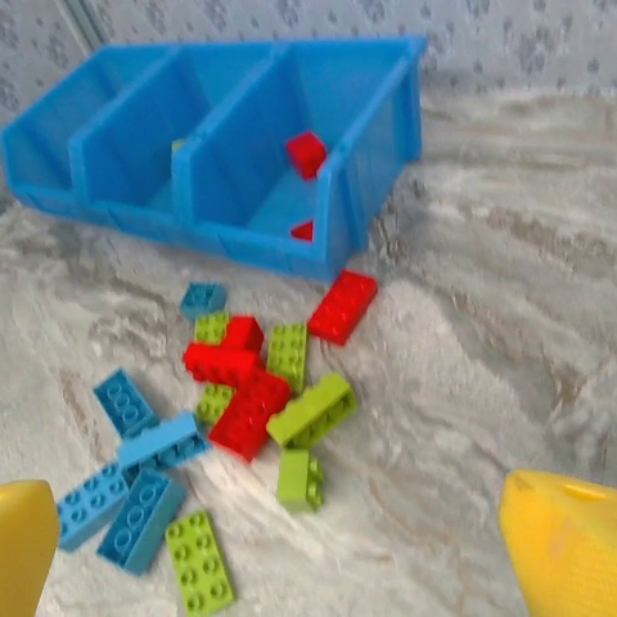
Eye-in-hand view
In the frame, is the red lego at 339,311 right or left of the jaws? Answer: right
Direction check: does moving the red lego at 339,311 to the lime brick at 202,575 mean going left or right in the image? Answer: left
To be placed on the red lego at 339,311, does the lime brick at 202,575 have to go down or up in the frame? Answer: up
